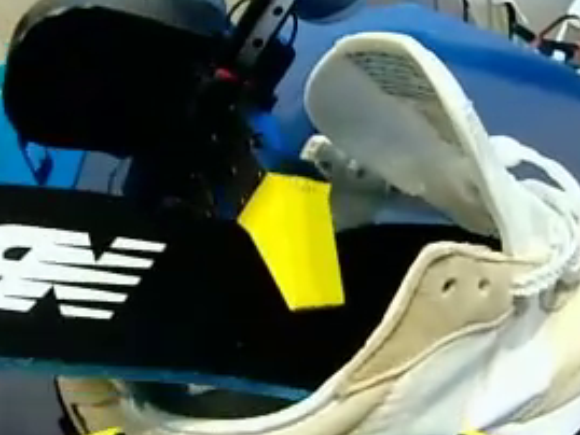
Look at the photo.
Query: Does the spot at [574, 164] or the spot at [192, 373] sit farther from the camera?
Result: spot at [574, 164]
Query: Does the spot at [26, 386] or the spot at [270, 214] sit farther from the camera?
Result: spot at [26, 386]
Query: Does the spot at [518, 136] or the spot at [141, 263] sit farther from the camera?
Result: spot at [518, 136]
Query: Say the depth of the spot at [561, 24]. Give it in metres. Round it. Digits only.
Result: 1.11
